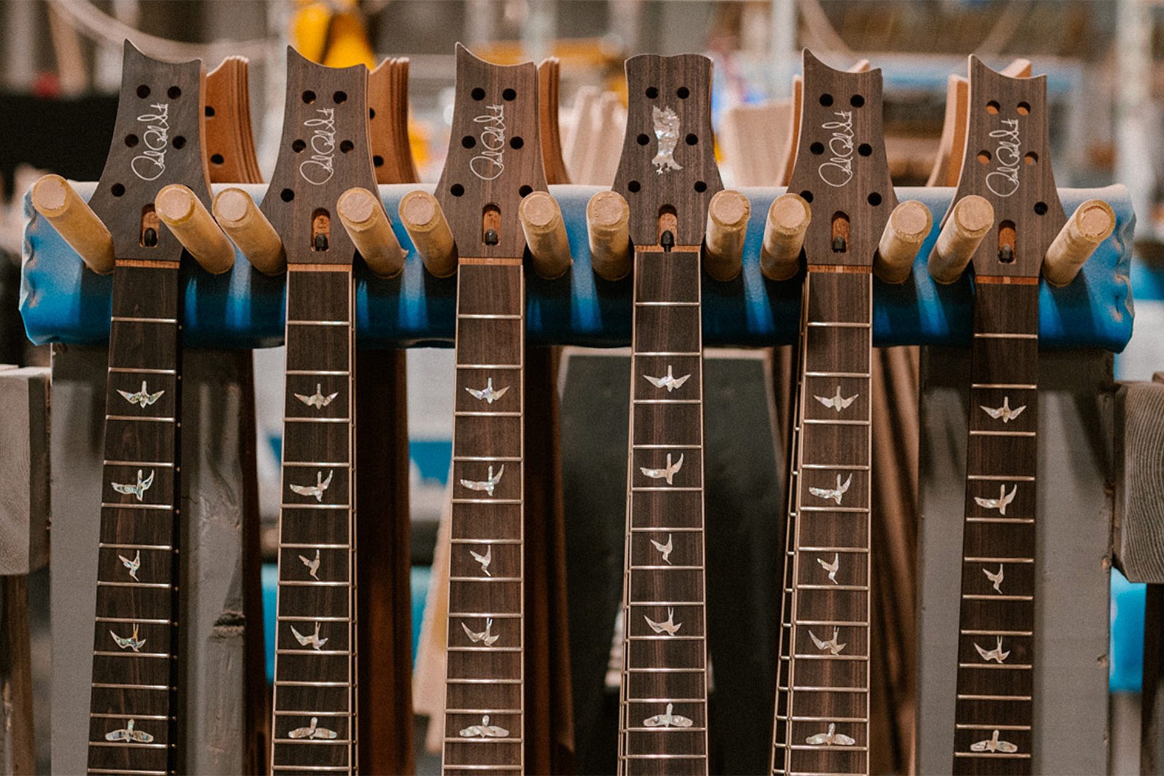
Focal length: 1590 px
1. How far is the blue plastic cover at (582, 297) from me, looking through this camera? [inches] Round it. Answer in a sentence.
Seen from the camera, the blue plastic cover at (582, 297) lies at a depth of 42 in.
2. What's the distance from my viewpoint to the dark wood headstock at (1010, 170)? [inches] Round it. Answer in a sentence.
The camera is separated from the dark wood headstock at (1010, 170) by 42 in.
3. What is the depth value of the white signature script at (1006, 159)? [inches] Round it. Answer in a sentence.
The estimated depth of the white signature script at (1006, 159) from the camera is 42 in.
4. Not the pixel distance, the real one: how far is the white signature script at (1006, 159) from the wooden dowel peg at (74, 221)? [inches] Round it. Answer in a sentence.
Between the white signature script at (1006, 159) and the wooden dowel peg at (74, 221), the distance is 24 in.
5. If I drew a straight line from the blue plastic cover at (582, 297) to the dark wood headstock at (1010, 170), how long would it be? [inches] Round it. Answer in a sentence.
The dark wood headstock at (1010, 170) lies at a distance from the blue plastic cover at (582, 297) of about 12 in.
